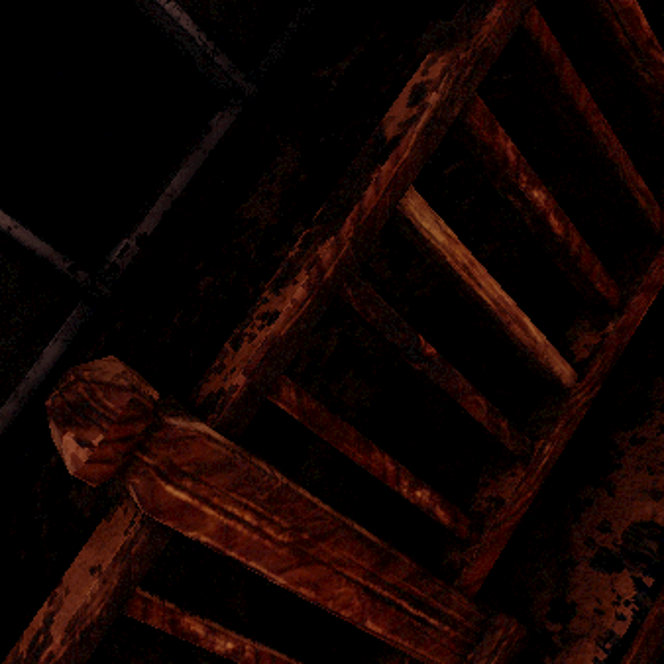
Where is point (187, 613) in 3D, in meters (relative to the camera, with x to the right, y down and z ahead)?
(-0.24, 0.45, 1.02)

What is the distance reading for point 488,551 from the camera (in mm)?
1394

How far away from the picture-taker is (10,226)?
3.32m

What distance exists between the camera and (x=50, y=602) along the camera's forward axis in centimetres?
94

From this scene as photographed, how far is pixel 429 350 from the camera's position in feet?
3.90

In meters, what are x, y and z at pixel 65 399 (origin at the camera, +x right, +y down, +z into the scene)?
(-0.37, 0.09, 0.82)

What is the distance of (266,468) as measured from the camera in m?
1.00

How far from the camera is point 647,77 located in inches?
55.2

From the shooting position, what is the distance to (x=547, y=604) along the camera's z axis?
1.49 metres

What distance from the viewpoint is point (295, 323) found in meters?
0.98

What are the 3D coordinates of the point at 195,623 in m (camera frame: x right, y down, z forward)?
(-0.23, 0.47, 1.03)

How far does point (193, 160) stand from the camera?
4002 millimetres
